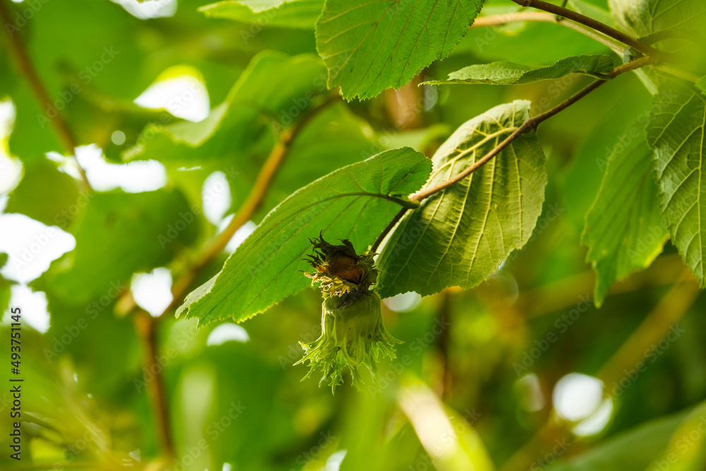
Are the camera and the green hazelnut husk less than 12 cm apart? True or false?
false
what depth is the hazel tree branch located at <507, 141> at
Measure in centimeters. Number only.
26.5
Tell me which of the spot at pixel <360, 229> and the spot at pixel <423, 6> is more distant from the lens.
spot at pixel <360, 229>
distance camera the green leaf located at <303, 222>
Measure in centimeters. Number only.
26.7
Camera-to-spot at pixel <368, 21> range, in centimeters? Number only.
24.8
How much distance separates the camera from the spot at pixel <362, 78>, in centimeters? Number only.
25.6
